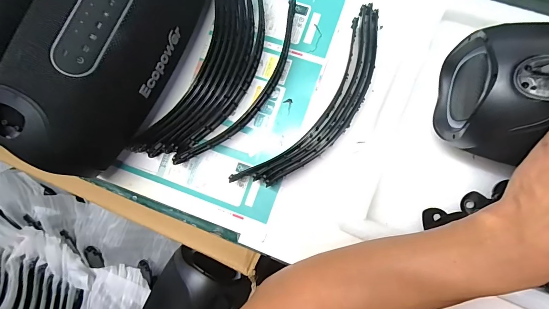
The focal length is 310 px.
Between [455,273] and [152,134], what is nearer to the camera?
[455,273]

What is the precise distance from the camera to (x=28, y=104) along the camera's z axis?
0.947 feet

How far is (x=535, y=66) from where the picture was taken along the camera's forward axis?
0.220 metres

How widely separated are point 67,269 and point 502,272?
56.4 cm

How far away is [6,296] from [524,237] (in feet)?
2.296

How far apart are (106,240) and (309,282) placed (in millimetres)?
346

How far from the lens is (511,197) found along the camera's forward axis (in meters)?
0.228

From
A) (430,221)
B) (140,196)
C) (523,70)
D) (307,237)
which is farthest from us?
(140,196)

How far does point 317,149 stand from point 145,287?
1.148 ft

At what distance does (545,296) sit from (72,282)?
608 mm

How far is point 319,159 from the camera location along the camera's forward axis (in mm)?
370

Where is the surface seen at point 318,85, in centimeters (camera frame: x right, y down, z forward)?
(5.6, -8.6, 38.1)

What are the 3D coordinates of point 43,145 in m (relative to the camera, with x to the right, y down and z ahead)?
(-0.206, -0.009, 0.292)

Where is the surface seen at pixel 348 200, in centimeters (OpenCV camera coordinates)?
(8.2, 5.0, 34.3)

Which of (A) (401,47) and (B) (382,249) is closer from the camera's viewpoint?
(B) (382,249)

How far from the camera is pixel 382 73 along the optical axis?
368mm

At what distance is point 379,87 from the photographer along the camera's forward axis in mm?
367

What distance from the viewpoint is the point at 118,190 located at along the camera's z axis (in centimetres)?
40.3

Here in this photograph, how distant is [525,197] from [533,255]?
1.57 inches

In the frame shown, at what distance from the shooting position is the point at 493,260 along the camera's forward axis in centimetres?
21.7

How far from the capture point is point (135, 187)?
0.403 meters

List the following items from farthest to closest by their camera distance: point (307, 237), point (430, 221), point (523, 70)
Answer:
point (307, 237), point (430, 221), point (523, 70)
